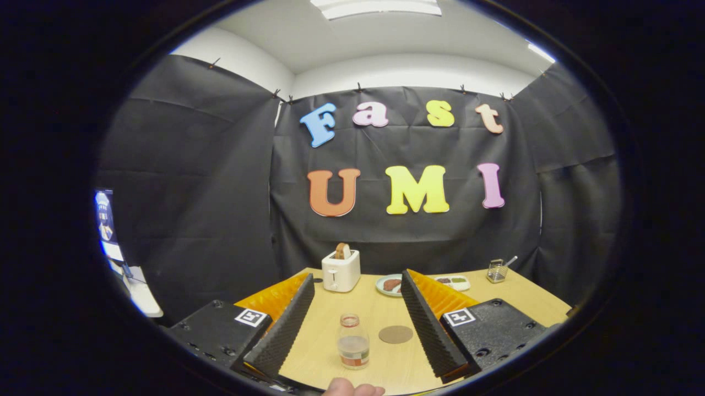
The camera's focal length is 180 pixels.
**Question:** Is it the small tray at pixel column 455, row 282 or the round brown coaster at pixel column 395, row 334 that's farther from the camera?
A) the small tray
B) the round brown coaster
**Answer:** A

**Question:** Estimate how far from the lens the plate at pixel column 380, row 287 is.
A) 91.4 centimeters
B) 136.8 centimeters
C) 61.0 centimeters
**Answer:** C

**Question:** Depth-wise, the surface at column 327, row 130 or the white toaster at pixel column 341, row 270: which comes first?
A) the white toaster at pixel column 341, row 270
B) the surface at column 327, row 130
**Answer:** A

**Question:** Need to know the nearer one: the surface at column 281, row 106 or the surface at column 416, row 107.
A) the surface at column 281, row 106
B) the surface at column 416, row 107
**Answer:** B

